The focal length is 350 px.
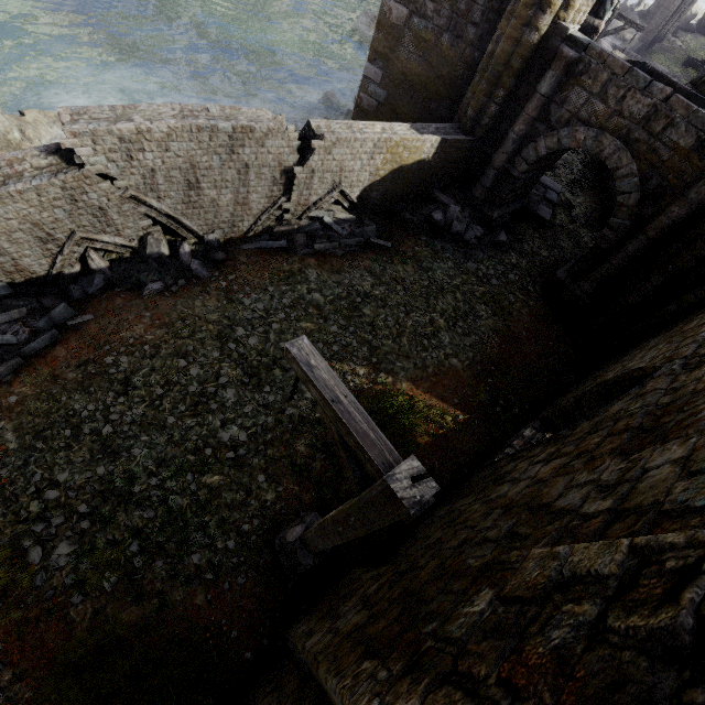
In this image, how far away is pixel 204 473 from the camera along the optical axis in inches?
253

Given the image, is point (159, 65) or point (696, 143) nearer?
point (696, 143)

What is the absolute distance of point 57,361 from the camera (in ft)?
22.7

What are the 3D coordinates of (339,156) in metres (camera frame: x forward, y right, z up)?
(8.84, -0.32, 4.91)

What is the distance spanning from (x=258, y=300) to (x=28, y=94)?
16.8m

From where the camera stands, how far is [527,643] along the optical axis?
147 centimetres

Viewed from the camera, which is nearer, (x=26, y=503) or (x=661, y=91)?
(x=26, y=503)

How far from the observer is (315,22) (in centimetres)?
2477

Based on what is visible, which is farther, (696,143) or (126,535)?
(696,143)

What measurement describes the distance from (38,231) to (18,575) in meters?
6.14

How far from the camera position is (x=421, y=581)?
3023mm

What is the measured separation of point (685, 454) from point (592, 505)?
2.63 ft

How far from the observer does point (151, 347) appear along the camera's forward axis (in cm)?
740

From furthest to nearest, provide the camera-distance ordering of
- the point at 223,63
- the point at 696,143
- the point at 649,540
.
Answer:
the point at 223,63 > the point at 696,143 > the point at 649,540

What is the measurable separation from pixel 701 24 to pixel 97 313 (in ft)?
221

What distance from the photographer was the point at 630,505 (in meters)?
2.62

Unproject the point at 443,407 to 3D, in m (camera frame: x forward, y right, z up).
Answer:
(8.31, 2.14, -1.29)

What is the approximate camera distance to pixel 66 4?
62.0 ft

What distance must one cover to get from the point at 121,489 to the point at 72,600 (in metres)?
1.56

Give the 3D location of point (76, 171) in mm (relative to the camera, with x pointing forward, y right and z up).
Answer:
(6570, -5143, 3378)

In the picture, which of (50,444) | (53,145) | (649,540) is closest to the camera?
(649,540)

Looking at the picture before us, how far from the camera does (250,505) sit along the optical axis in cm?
635

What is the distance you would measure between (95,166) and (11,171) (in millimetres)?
1394
